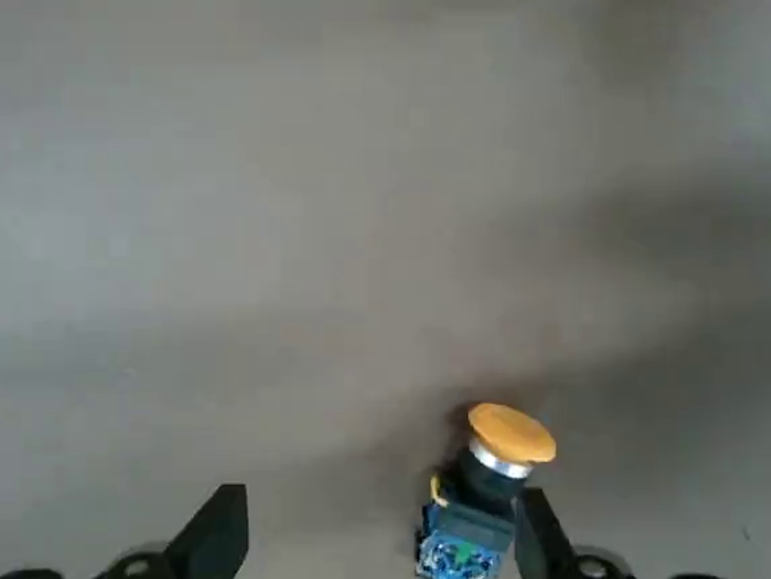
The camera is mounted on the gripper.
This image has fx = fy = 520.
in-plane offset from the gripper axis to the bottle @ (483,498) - 3.7 cm right; 2.5 cm down
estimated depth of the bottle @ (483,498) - 21.2 cm
